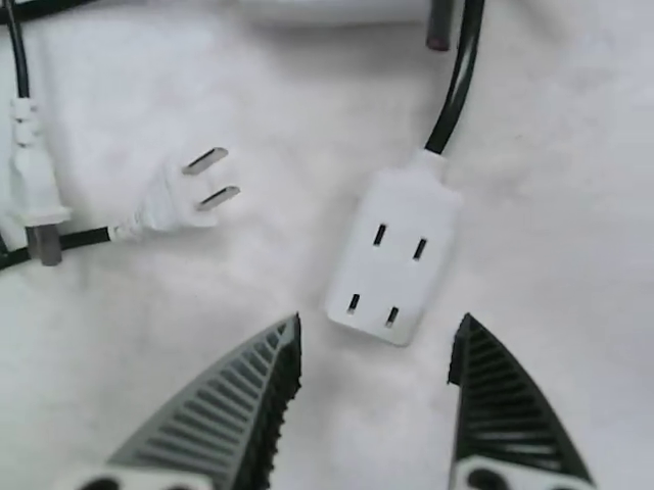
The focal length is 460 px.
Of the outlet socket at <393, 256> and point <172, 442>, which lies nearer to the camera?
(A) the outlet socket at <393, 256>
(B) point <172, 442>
B
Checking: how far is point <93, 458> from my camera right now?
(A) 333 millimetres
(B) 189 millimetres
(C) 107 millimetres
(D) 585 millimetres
B
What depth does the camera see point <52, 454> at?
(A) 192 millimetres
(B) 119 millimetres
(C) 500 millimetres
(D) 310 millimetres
A
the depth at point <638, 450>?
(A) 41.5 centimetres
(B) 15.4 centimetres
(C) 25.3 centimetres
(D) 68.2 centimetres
B
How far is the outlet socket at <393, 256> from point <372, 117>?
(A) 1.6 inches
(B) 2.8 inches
A
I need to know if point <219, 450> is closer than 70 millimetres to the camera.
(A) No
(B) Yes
A
